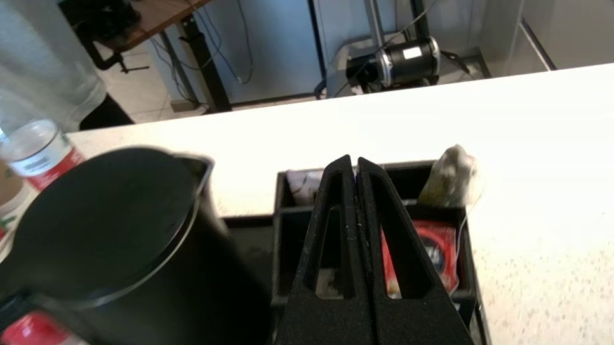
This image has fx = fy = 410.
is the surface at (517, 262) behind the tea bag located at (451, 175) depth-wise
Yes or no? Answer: yes
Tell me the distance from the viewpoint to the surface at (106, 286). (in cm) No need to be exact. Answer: 23 centimetres
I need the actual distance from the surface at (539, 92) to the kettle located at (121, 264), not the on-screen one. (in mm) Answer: 527 millimetres
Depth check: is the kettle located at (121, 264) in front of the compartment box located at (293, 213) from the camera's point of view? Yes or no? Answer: yes
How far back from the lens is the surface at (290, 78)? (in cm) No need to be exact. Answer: 185 centimetres
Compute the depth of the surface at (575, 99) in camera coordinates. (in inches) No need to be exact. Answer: 20 inches
